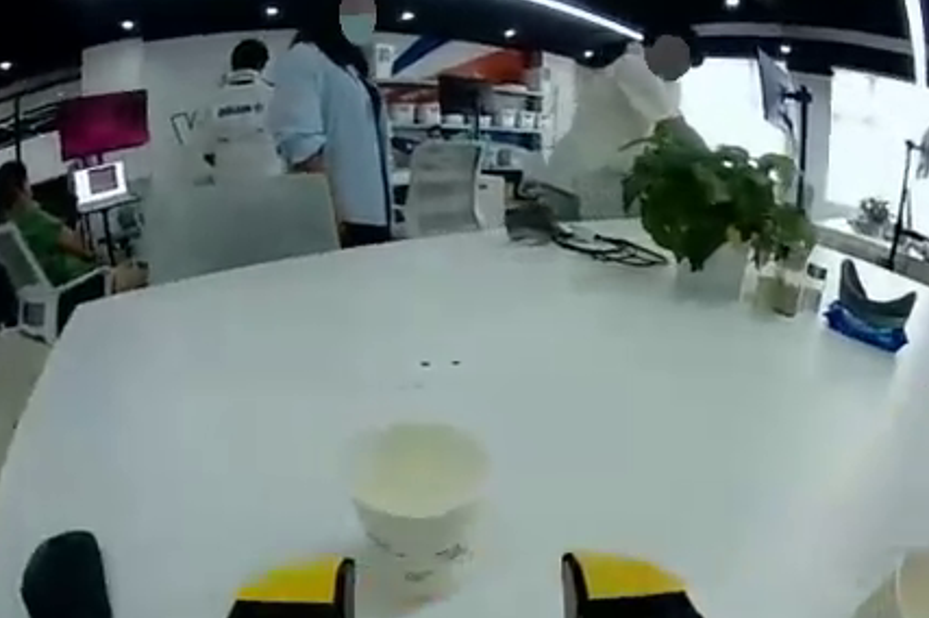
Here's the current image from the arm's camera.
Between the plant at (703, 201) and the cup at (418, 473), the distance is 67.2 centimetres.
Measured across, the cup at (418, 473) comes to 5.9 centimetres.
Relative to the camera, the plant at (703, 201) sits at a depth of 65.1 centimetres.
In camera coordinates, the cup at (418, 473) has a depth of 22.2 centimetres.
